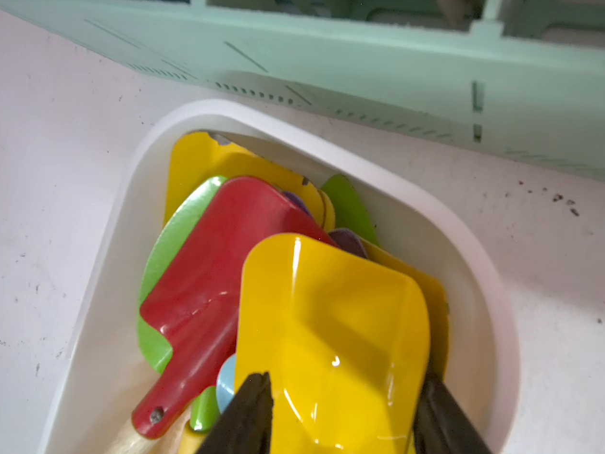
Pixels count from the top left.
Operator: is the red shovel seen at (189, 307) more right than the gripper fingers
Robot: no
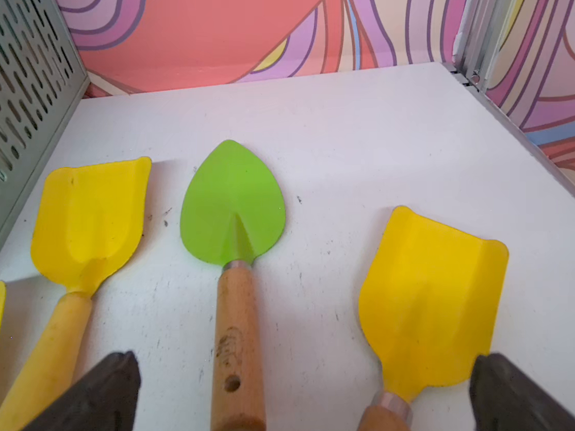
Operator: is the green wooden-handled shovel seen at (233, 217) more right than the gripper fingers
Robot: no
